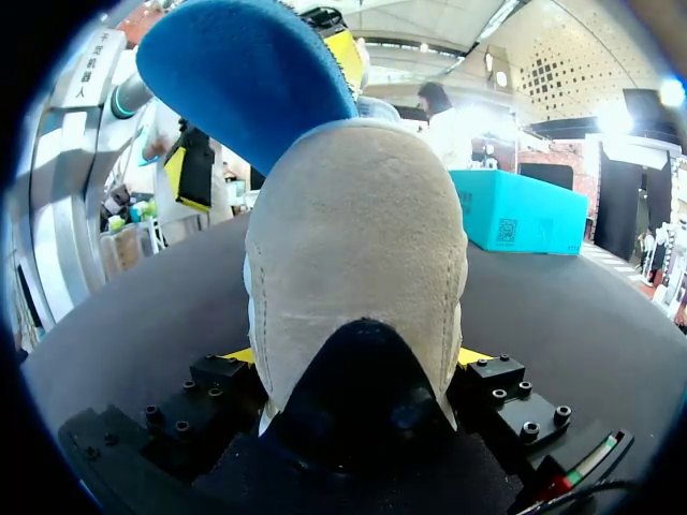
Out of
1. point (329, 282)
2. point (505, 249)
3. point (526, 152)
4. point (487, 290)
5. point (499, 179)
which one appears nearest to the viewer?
point (329, 282)

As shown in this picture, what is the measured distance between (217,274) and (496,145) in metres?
6.325

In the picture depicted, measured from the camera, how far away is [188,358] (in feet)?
0.385

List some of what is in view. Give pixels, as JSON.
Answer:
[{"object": "grey-and-white mesh sneaker", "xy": [354, 247]}]

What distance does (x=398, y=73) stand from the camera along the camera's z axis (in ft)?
15.094

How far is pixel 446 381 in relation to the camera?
6.9 cm

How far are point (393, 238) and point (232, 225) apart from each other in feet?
1.943

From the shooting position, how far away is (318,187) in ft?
0.203

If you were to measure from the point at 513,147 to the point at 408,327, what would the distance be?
256.43 inches

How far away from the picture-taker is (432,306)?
6.4 cm

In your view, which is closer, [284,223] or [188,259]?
[284,223]

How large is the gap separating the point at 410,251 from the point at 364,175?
1.00 inches

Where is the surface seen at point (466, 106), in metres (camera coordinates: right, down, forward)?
(2.769, -4.038, 4.279)

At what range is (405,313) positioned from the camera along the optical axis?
2.42 inches

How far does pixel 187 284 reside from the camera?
22.1 cm

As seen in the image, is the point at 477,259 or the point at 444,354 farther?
the point at 477,259

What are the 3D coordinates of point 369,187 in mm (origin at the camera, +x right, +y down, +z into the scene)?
(3, -22, 61)

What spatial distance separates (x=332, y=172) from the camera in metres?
0.062
